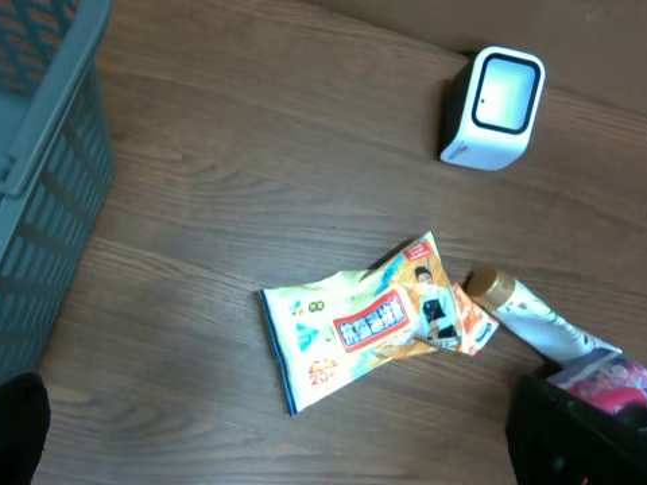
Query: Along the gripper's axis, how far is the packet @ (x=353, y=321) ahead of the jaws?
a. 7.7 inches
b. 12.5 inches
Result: b. 12.5 inches
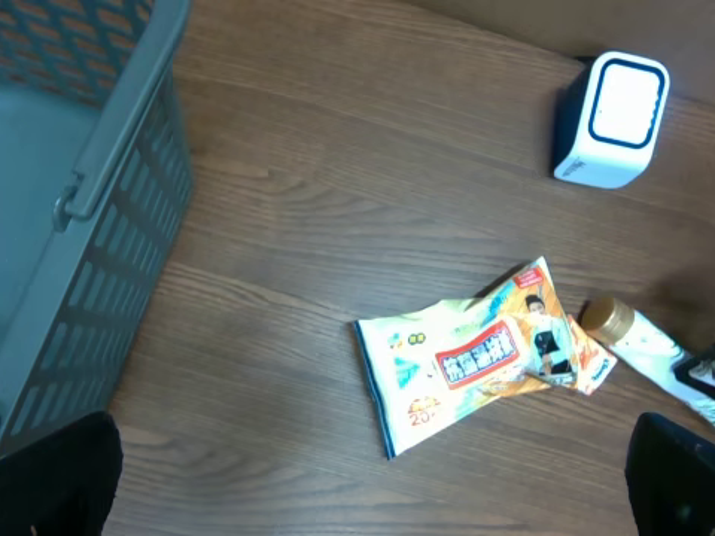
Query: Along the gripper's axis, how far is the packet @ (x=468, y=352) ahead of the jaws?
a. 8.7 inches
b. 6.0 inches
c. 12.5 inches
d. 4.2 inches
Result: c. 12.5 inches
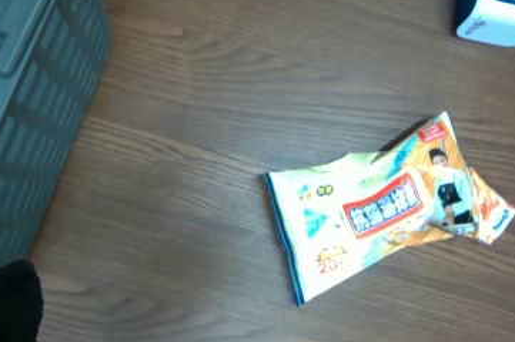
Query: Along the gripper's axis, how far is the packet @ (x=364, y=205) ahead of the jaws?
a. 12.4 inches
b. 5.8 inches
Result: a. 12.4 inches
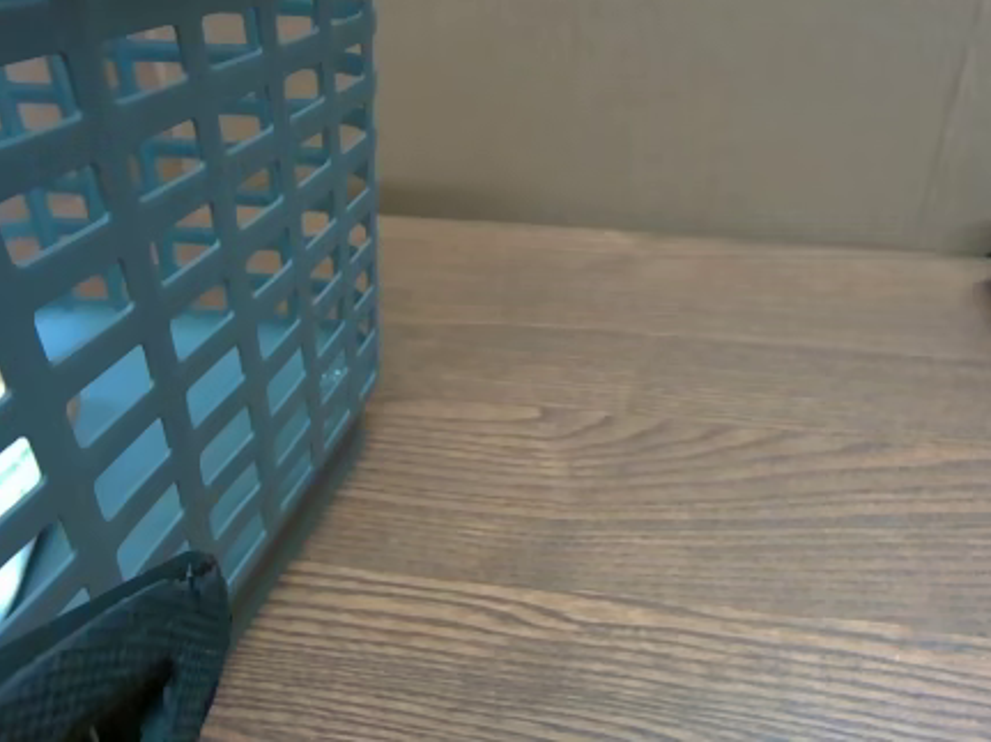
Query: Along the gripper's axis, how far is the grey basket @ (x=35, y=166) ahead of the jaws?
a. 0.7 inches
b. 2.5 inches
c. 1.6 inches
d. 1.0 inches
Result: b. 2.5 inches
